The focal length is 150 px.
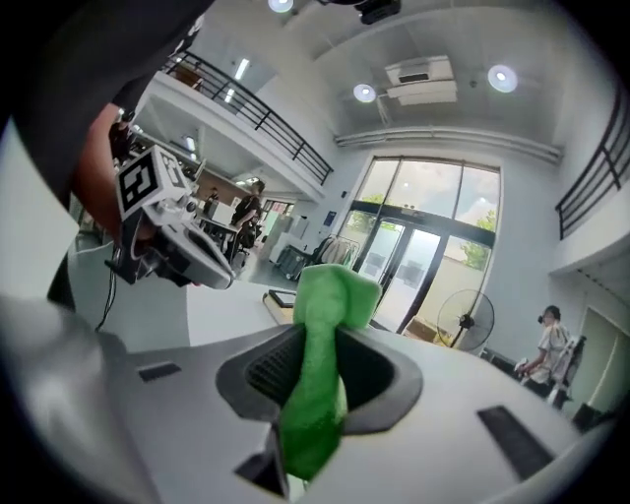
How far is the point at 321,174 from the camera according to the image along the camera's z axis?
4622mm

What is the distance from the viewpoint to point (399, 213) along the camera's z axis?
3250 millimetres

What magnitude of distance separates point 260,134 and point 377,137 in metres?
3.231

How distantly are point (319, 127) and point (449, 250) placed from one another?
4.985 m

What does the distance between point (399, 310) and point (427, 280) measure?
84.5 centimetres

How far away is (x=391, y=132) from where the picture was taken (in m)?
3.210

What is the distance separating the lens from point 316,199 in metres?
4.547

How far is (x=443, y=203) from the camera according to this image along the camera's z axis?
8.755 feet

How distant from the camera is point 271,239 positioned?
4936 mm

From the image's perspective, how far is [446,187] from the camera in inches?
105.80

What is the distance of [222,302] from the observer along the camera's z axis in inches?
16.61

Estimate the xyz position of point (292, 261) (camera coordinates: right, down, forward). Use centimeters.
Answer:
(-73.6, 27.2, 379.6)

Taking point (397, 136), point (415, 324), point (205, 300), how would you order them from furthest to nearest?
point (397, 136)
point (415, 324)
point (205, 300)

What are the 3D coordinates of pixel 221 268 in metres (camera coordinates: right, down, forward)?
(-0.128, 0.022, 0.170)

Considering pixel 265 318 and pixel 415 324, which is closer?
pixel 265 318

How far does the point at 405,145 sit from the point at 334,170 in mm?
2360

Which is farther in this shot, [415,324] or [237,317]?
[415,324]

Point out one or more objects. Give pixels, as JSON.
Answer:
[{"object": "cloth", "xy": [320, 395]}]
